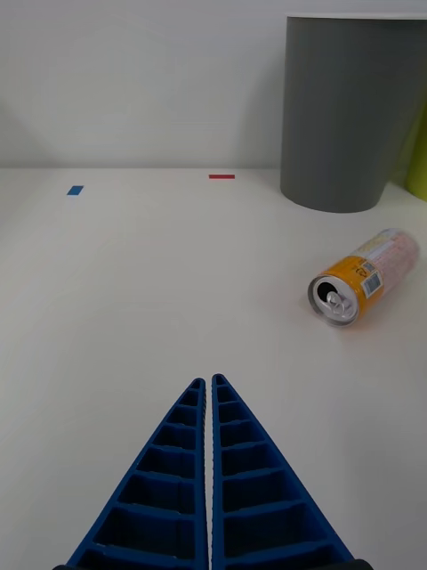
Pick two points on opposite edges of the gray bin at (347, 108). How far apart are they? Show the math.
True span ≈ 22.8 cm
Opposite edges: (350, 211), (358, 20)
Span in the image = √((358 − 350)² + (211 − 20)²) = 191 px
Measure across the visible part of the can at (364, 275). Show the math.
True span ≈ 4.8 cm
Opposite edges: (350, 254), (380, 298)
Span in the image = √((380 − 350)² + (298 − 254)²) = 53 px
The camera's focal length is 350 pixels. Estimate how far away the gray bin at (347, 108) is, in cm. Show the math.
Depth = focal length × true span / span in the image = 350 × 22.8 / 191 = 41.8 cm
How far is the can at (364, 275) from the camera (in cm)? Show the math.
Depth = focal length × true span / span in the image = 350 × 4.8 / 53 = 31.7 cm
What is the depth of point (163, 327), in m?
0.324
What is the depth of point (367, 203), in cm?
50.9
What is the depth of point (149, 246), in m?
0.435
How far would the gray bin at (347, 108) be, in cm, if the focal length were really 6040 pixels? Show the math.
Depth = focal length × true span / span in the image = 6040 × 22.8 / 191 = 721.0 cm
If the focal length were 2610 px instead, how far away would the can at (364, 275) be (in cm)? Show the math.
Depth = focal length × true span / span in the image = 2610 × 4.8 / 53 = 236.4 cm
